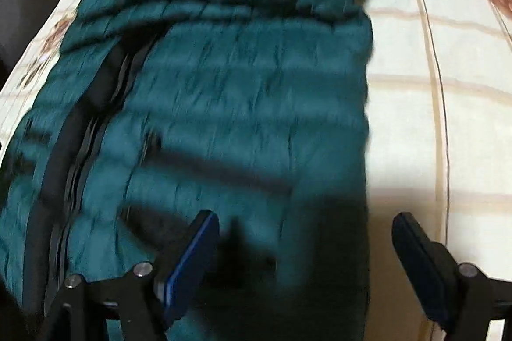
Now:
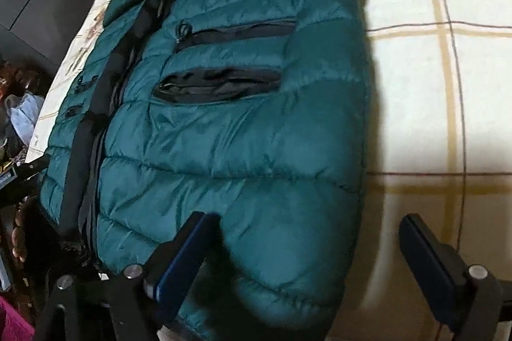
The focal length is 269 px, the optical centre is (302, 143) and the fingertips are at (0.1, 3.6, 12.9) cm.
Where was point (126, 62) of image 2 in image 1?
[82, 140]
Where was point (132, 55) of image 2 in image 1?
[88, 133]
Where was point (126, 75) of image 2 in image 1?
[83, 165]
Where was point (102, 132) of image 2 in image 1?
[61, 232]
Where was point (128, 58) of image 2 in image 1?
[84, 135]
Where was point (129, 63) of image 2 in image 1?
[86, 145]
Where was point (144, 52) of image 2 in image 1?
[104, 142]
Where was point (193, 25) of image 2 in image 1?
[163, 134]
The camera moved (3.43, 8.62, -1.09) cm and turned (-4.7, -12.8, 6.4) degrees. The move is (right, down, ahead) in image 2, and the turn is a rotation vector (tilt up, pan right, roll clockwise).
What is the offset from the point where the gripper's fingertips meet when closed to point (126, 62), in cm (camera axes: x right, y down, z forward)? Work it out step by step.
Match in image 1: (82, 140)
Lens distortion: too large to triangulate
Depth by eye ~ 23.4 cm
Right of the camera ~ -18.9 cm
Down from the camera ~ -8.7 cm
Offset = (right, down, depth) - fingertips = (-18.9, -8.7, 23.4) - (0.1, 3.6, 12.9) = (-19.0, -12.3, 10.5) cm
Between the fingers? no
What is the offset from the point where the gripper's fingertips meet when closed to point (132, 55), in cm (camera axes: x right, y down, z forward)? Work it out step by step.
Match in image 1: (88, 133)
Lens distortion: too large to triangulate
Depth by eye ~ 23.2 cm
Right of the camera ~ -18.1 cm
Down from the camera ~ -9.4 cm
Offset = (right, down, depth) - fingertips = (-18.1, -9.4, 23.2) - (0.1, 3.6, 12.9) = (-18.2, -13.0, 10.3) cm
Between the fingers? no
